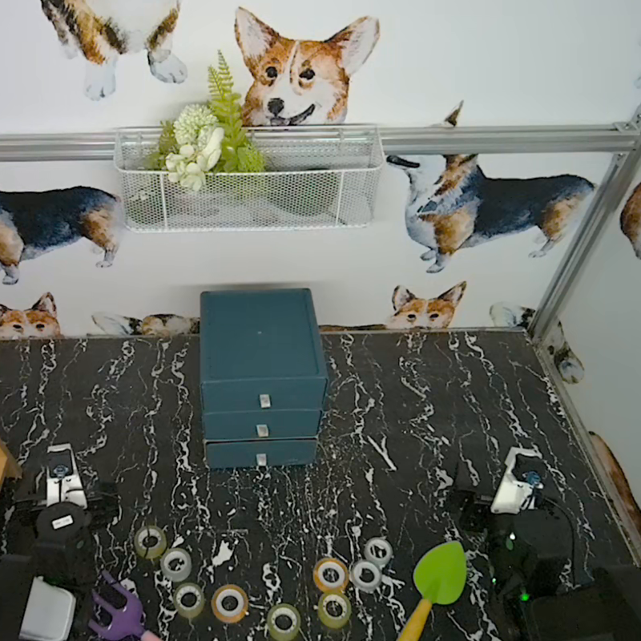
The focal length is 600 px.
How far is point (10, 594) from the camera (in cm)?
49.7
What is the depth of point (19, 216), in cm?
105.4
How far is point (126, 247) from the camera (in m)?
1.119
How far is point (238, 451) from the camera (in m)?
1.014
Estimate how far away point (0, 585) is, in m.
0.504
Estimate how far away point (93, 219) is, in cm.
106.5
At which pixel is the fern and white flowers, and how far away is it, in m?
(198, 141), 0.807 m
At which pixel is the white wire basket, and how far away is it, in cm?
(312, 179), 86.2 cm
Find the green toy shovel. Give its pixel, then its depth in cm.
(441, 574), 91.6 cm
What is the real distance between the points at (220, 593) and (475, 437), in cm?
53.9
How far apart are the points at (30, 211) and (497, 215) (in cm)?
83.3
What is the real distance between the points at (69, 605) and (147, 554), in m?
0.256
